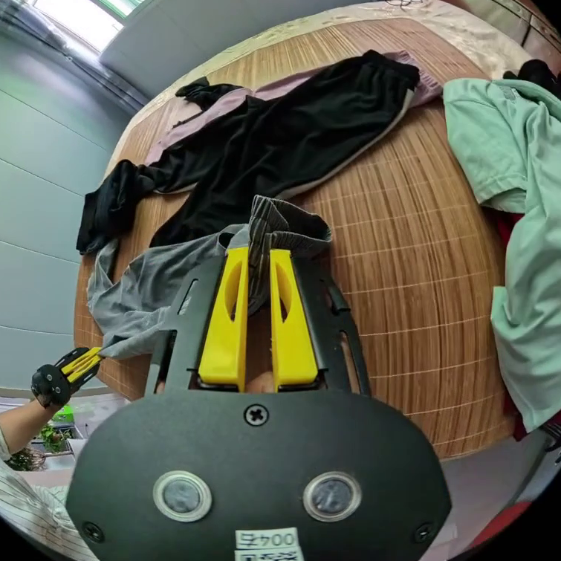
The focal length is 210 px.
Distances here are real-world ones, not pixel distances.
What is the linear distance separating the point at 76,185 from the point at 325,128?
227.1cm

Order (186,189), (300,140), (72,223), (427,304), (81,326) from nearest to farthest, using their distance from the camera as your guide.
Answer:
1. (427,304)
2. (300,140)
3. (186,189)
4. (81,326)
5. (72,223)

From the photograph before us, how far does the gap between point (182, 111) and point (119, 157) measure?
1.992 feet

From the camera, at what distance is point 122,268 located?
0.658 metres

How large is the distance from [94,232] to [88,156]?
5.250 ft

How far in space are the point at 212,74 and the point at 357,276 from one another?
124.5 cm

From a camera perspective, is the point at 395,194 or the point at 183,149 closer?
the point at 395,194

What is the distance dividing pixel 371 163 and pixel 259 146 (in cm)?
27.3

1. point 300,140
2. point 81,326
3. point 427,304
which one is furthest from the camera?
point 81,326

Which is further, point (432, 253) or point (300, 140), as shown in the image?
point (300, 140)

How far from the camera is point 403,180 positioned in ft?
1.136

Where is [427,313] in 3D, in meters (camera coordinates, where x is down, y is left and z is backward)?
(0.060, -0.249, -0.305)

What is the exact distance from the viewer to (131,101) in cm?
136.3

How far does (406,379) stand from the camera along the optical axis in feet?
0.981

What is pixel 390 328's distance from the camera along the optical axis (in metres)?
0.326

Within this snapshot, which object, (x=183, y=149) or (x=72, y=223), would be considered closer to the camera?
(x=183, y=149)

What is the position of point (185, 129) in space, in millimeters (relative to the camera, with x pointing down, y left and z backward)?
(-582, 361, -616)

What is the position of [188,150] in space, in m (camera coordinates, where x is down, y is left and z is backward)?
(-0.433, 0.304, -0.565)

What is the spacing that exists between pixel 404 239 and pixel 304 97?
0.425m

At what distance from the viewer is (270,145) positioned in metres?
0.445

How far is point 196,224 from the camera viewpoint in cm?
50.8

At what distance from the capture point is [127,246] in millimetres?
666

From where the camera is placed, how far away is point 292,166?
1.403ft
